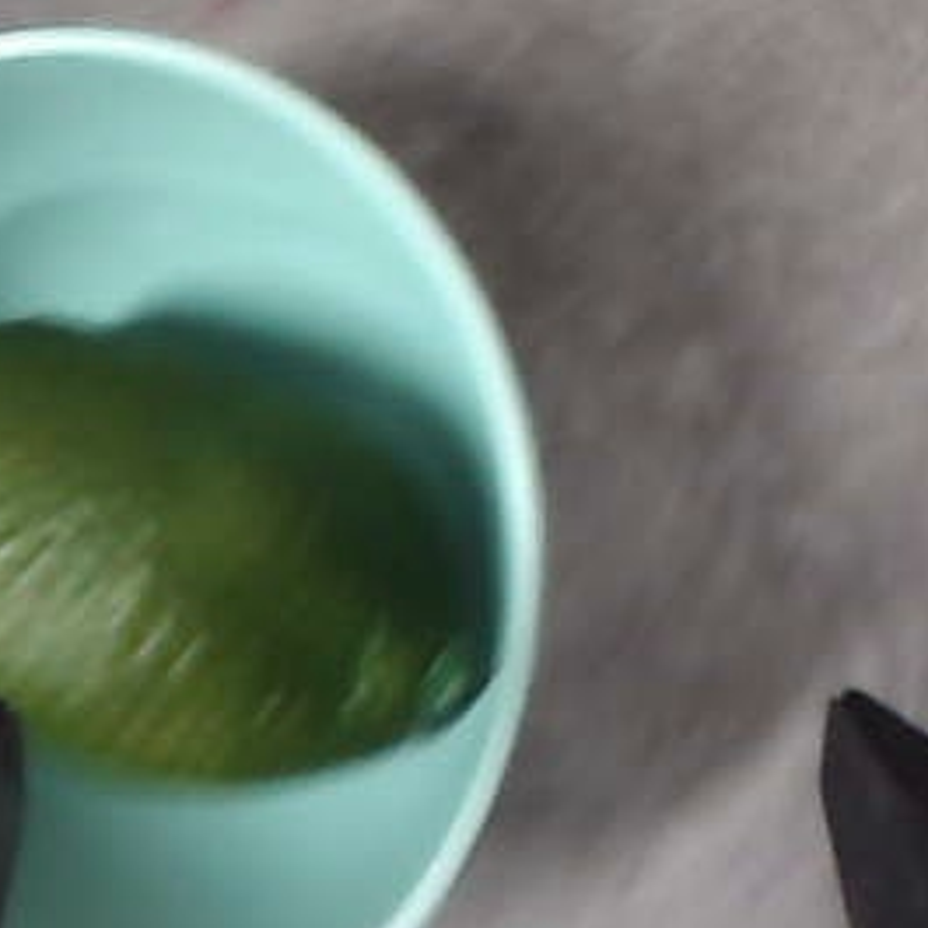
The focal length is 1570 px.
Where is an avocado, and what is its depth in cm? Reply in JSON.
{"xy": [145, 548], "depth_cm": 18.5}
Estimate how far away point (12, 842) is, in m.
0.12
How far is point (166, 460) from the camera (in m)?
0.19
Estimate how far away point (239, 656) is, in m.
0.18
